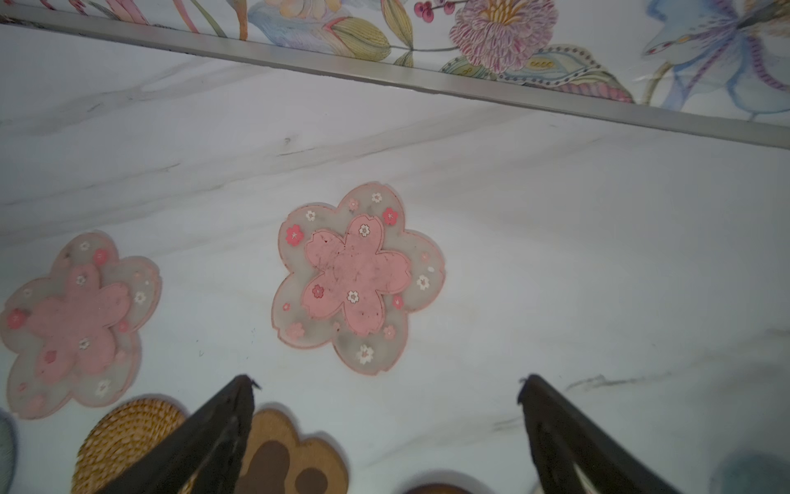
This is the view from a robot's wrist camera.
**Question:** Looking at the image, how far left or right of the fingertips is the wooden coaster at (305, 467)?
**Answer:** 2 inches to the left

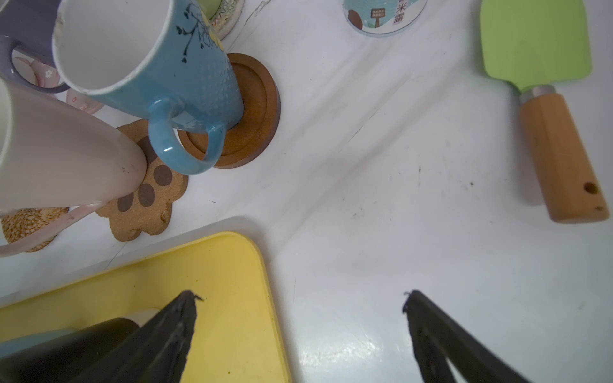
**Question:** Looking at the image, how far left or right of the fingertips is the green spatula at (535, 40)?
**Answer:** 7 inches to the right

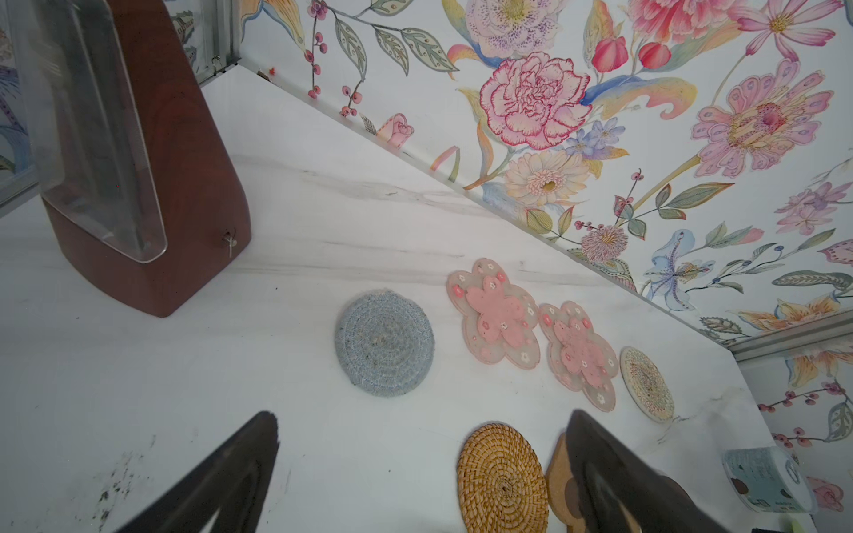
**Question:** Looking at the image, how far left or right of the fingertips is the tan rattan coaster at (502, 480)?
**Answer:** 3 inches to the right

